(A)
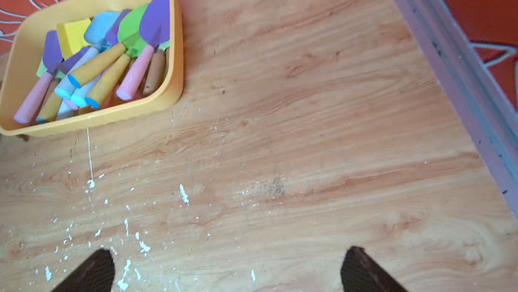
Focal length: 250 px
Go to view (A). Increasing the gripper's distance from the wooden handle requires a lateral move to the right.
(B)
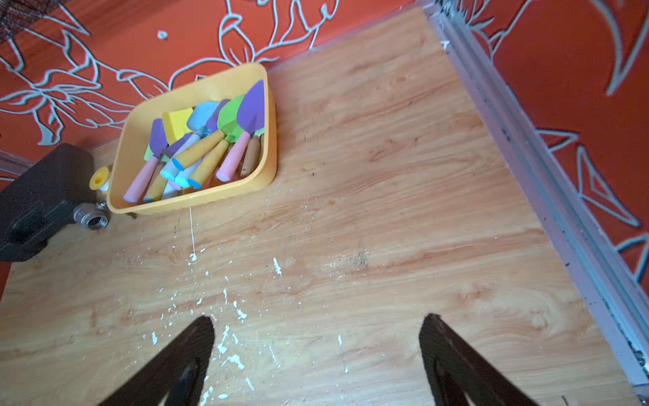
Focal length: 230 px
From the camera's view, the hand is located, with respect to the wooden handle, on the right.
